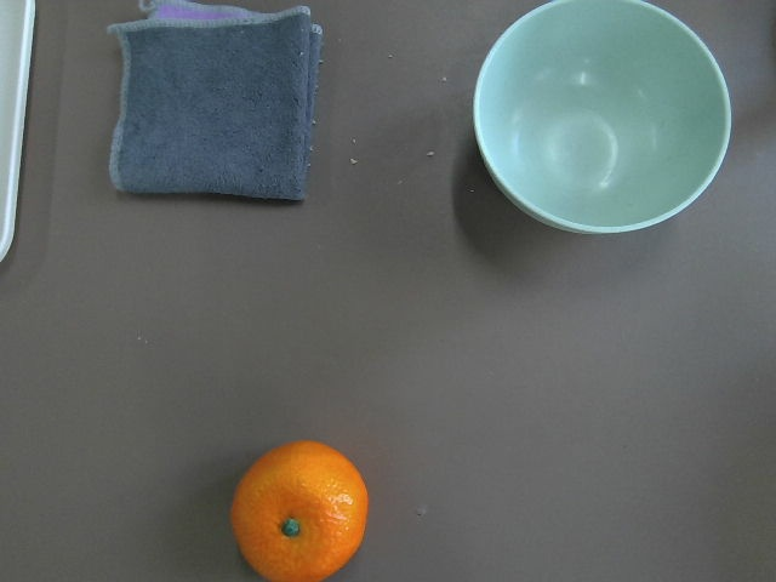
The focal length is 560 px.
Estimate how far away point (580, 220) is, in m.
0.32
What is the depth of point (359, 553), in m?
0.33
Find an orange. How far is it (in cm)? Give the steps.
Pixel: (300, 503)
Endpoints: (232, 511), (366, 511)
Size in the image = 366 - 232 = 134 px
Physical size ≈ 7.0 cm
Distance from the camera = focal length * physical size / size in the image = 560 * 7.0 / 134 = 29.3 cm
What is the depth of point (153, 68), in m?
0.36
